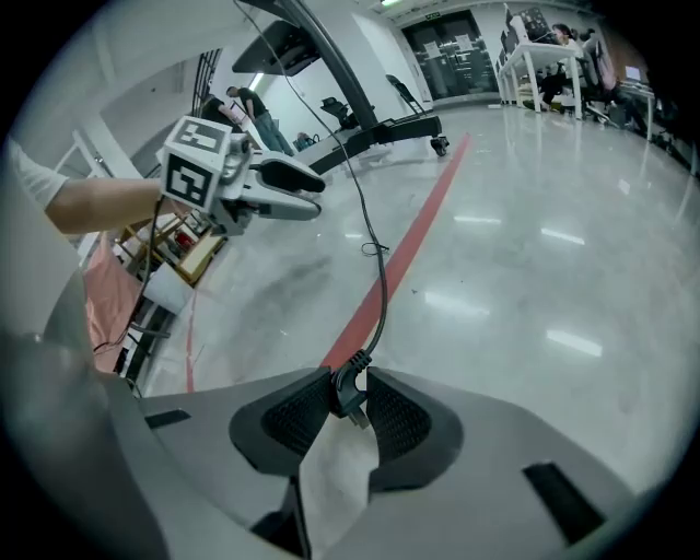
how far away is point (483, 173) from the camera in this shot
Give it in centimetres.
It's 24.8 centimetres away.
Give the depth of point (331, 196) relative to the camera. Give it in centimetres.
The depth is 52.2 centimetres.
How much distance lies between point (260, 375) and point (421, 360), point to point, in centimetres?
approx 19.8 centimetres
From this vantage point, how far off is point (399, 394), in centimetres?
7.6 centimetres from the camera.
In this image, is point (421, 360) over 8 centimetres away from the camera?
yes
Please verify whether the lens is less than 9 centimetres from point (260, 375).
no
